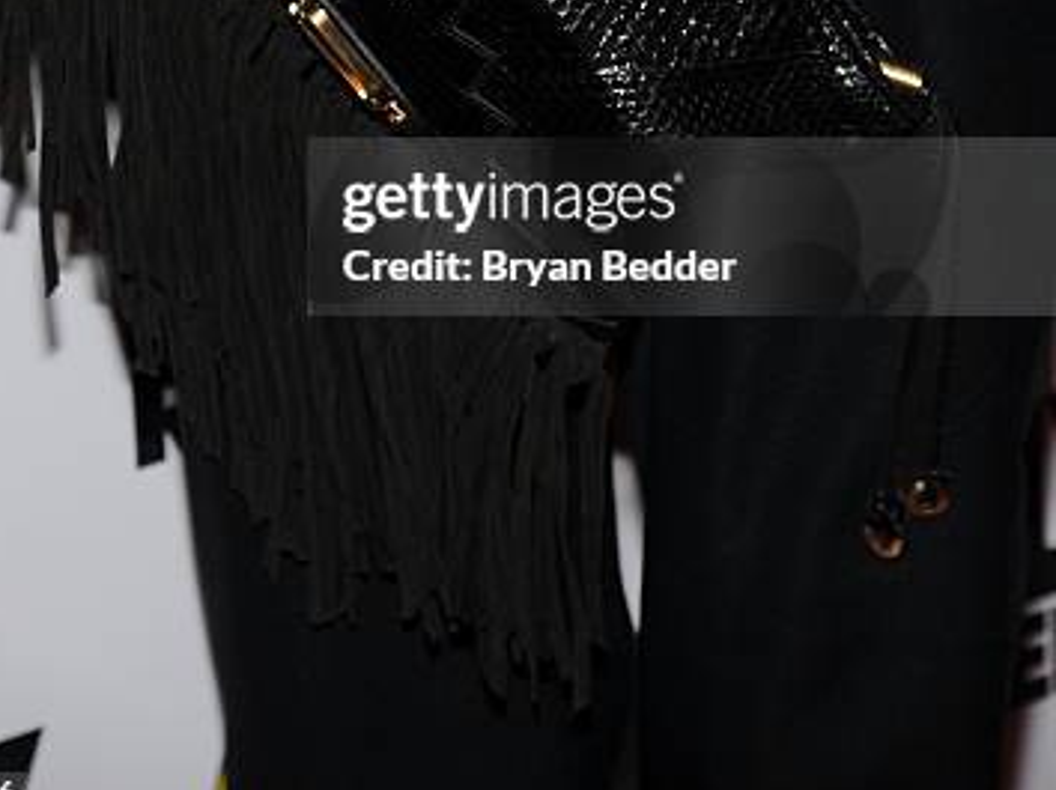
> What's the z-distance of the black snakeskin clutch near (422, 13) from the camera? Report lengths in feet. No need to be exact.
4 feet
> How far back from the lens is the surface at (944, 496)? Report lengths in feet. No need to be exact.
4 feet
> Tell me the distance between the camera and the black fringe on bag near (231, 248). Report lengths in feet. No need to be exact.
4 feet
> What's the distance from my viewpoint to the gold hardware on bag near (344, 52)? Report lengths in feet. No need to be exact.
4 feet
